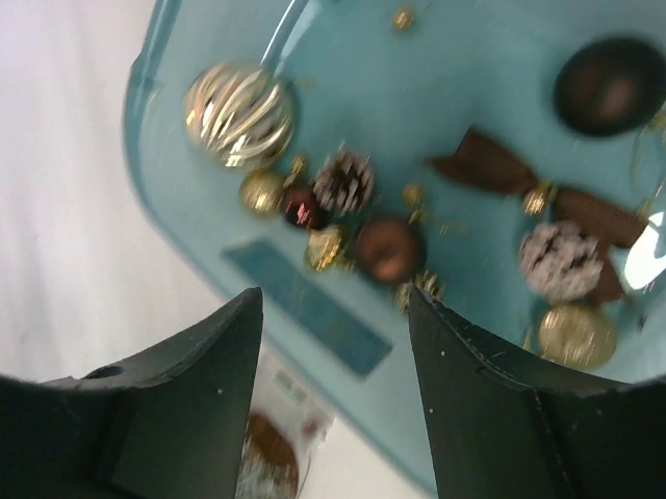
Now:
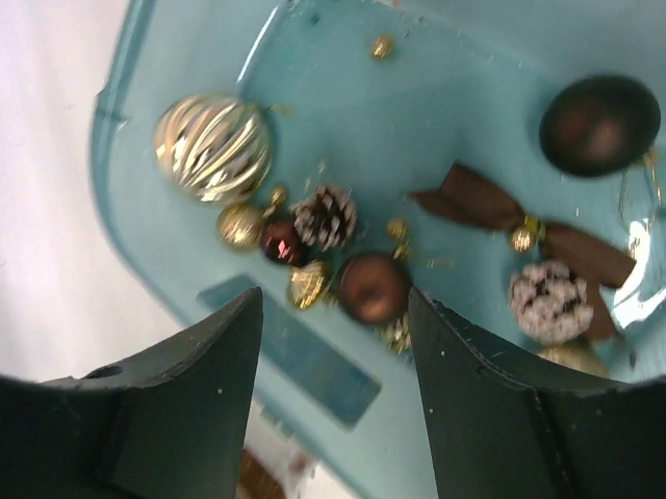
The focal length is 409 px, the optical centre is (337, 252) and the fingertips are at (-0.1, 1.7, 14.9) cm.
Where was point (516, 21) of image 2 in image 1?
out of view
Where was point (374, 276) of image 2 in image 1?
[389, 239]
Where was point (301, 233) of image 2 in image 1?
[320, 196]
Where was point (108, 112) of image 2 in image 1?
[142, 79]
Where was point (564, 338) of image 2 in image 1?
[572, 295]
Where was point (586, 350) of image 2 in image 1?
[594, 310]
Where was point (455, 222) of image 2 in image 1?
[468, 188]
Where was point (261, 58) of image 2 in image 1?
[286, 36]
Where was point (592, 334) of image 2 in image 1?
[601, 294]
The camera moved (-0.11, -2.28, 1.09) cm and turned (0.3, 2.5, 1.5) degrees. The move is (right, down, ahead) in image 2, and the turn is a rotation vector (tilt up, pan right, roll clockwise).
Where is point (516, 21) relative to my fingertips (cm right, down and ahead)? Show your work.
Match in image 1: out of view, so can't triangulate
Depth ~ 22.0 cm
Right of the camera ~ 9.8 cm
Down from the camera ~ -12.6 cm
From the fingertips = (right, down, depth) - fingertips = (9.8, -12.6, 22.0) - (-0.1, 1.7, 14.9) = (9.9, -14.3, 7.1) cm
If I closed now, would that point be between the fingertips? no
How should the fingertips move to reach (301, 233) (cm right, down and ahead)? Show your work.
Match in image 1: (320, 196)
Lens distortion: small
With the camera's turn undone = (320, 196) rotated by (-0.3, -2.5, -1.5) degrees = (301, 199)
Parallax in y = 199 - 233 = -34 px
Pixels from centre = 199 - 252 = -53 px
Depth = (focal length * move down - pixels from centre * move ahead) / parallax = (409 * (-2.28) - (-53) * 1.09) / (-34) = (-932.52 - (-57.77)) / (-34) = -874.75 / (-34) = 25.7 cm
Right of the camera = (x - centre x) * depth / focal length = (301 - 337) * 25.7 / 409 = -2.3 cm
Down from the camera = (y - centre y) * depth / focal length = (233 - 252) * 25.7 / 409 = -1.2 cm
From the fingertips = (right, down, depth) - fingertips = (-2.3, -1.2, 25.7) - (-0.1, 1.7, 14.9) = (-2.2, -2.9, 10.8) cm
If I closed now, would that point be between the fingertips? no
